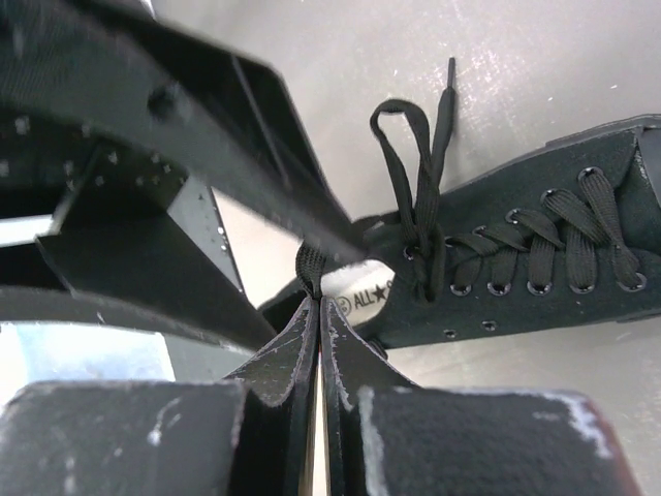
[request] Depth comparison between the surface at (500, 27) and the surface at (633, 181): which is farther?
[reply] The surface at (500, 27).
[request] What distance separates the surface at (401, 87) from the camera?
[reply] 26 cm.
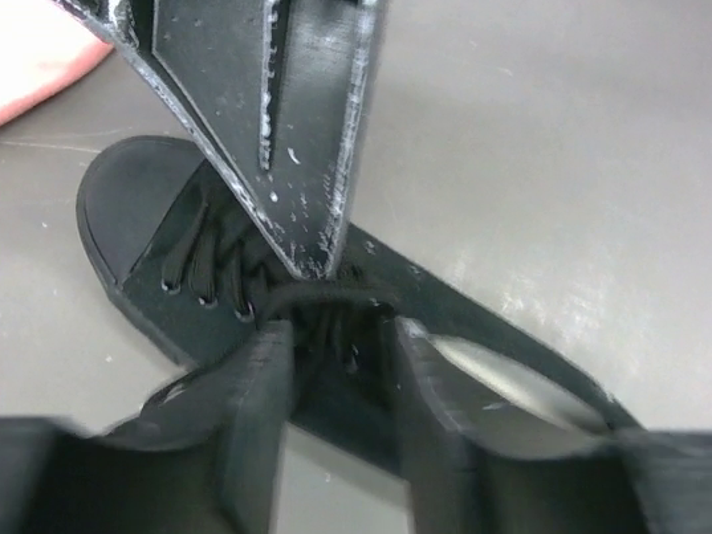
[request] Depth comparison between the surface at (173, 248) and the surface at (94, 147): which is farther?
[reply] The surface at (94, 147).
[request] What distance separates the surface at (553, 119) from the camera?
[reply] 26 cm.
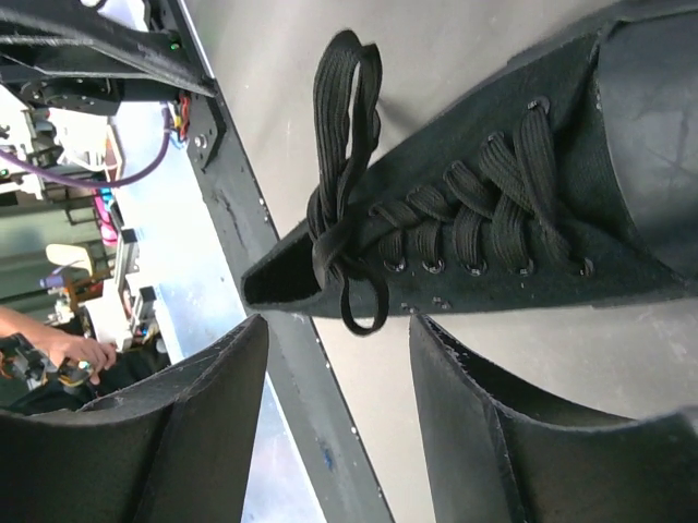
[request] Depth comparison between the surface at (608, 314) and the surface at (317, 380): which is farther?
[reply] The surface at (317, 380).
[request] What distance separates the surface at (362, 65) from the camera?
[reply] 13 cm.
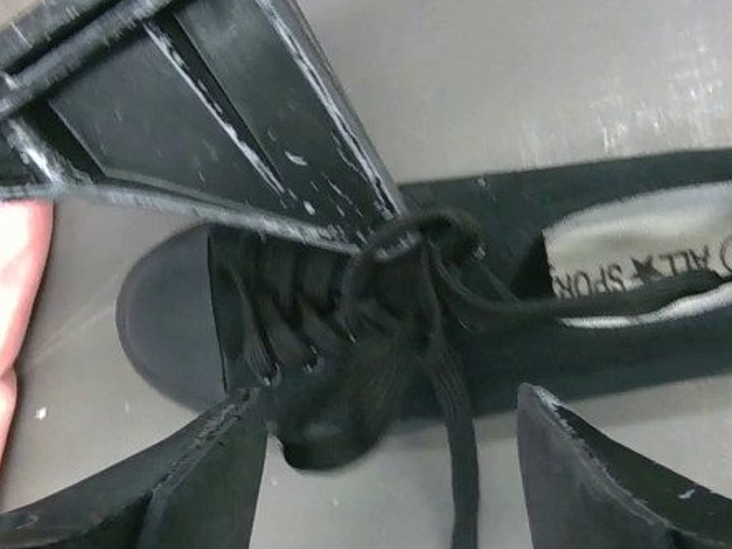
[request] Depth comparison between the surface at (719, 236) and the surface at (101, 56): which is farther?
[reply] The surface at (719, 236).
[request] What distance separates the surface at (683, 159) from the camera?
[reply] 17 cm.
